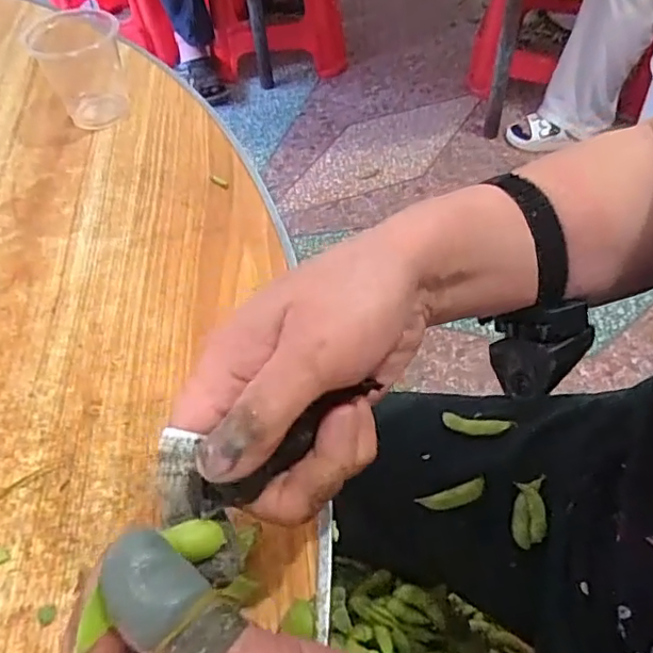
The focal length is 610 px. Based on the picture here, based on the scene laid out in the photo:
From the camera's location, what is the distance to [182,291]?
359 mm

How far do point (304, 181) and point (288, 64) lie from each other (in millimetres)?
454

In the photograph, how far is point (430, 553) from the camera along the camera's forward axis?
1.777 ft

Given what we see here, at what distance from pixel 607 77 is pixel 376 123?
54.7 cm

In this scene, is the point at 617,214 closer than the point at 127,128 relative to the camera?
Yes

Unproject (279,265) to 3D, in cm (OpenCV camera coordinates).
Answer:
(-2.8, -3.7, 36.6)

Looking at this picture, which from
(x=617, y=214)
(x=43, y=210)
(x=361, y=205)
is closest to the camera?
(x=617, y=214)

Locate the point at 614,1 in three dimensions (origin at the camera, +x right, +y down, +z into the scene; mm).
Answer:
(585, -660, 1173)

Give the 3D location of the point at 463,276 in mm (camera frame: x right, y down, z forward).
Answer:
(62, -23, 274)

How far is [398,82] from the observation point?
5.315 ft

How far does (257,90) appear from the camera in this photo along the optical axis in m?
1.618

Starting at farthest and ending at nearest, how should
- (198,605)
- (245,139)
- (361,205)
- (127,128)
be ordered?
(245,139) > (361,205) > (127,128) > (198,605)

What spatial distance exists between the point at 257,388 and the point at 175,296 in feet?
0.541

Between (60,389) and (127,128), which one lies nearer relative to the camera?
(60,389)

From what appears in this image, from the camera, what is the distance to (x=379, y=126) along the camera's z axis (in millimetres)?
1527

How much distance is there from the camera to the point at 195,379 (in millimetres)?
223

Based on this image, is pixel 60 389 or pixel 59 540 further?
pixel 60 389

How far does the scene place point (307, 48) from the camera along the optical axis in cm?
160.3

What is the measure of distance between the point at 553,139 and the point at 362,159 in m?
0.460

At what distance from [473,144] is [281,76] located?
0.574 m

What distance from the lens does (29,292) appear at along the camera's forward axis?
1.189ft

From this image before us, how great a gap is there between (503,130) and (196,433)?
1442mm

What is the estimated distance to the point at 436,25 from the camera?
175.8cm
